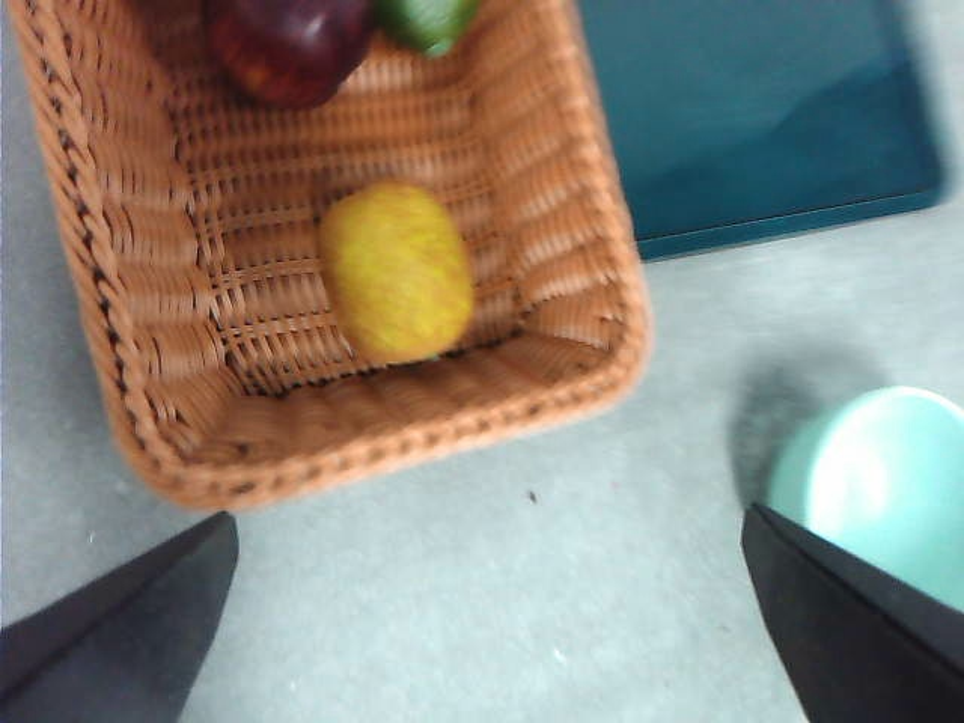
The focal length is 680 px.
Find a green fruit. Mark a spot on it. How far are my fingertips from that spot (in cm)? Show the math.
Where the fingertips would meet: at (499, 526), depth ≈ 12.3 cm
Green fruit: at (427, 26), depth ≈ 27.7 cm
Forward = object depth − fingertip depth = 27.7 − 12.3 = 15.4 cm
Right of the fingertips ≈ -2.8 cm
Down from the fingertips ≈ -16.5 cm
Straight-line distance = √(forward² + right² + down²) = √(15.4² + (-2.8)² + (-16.5)²) = 22.7 cm
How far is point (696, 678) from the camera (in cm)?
33.5
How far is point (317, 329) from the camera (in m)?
0.287
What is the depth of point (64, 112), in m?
0.221
